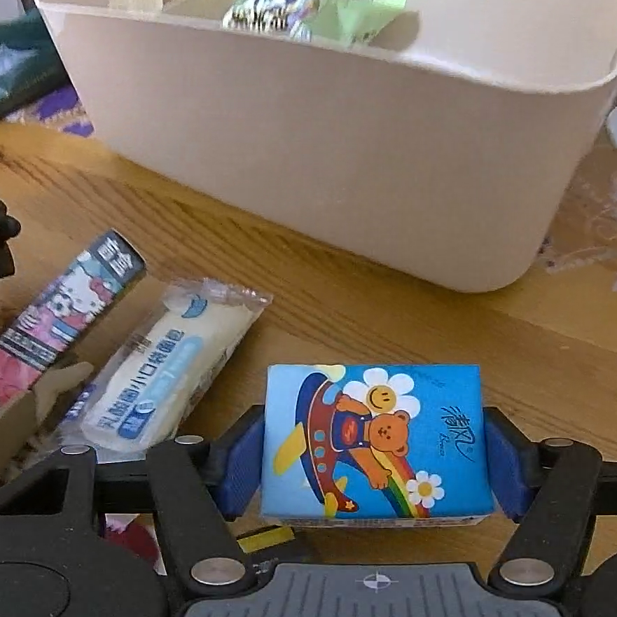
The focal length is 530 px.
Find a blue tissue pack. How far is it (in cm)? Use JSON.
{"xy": [362, 447], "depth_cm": 11.9}
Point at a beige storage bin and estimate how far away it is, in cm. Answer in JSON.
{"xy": [432, 155], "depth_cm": 16.4}
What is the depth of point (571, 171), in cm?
17.8
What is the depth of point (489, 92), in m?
0.134
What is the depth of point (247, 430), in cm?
11.2
